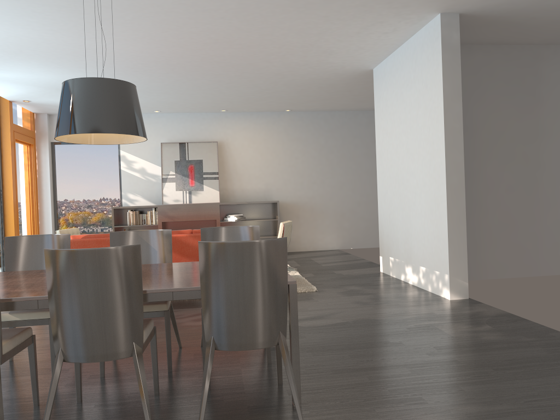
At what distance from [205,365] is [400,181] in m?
4.68

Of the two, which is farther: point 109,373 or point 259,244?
point 109,373

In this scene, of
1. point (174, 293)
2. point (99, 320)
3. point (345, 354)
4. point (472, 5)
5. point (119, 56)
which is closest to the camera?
point (99, 320)

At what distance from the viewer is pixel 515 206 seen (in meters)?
6.56

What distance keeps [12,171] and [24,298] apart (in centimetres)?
723

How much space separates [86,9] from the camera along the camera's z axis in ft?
15.9

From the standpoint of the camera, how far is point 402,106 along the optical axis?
6429mm

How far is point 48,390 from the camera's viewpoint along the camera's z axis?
10.2 ft

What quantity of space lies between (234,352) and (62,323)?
63.8 inches

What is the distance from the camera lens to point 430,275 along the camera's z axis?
19.0ft

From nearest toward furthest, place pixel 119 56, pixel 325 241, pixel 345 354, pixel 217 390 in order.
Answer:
pixel 217 390, pixel 345 354, pixel 119 56, pixel 325 241

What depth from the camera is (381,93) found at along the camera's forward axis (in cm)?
721

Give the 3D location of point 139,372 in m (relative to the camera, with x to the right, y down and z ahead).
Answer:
(-0.72, 0.85, 2.48)

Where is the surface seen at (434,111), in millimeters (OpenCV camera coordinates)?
(1760, -1076, 5525)

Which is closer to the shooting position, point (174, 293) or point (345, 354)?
point (174, 293)

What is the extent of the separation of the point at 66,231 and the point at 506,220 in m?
6.63

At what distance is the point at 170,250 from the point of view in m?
3.83

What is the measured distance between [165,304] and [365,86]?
6.41 m

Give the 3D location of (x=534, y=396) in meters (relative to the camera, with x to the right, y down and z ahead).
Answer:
(1.44, 1.08, 2.75)

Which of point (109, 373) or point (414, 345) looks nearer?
point (109, 373)

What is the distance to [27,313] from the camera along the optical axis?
3.27 metres

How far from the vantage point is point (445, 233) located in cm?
538

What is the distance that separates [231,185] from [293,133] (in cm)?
183
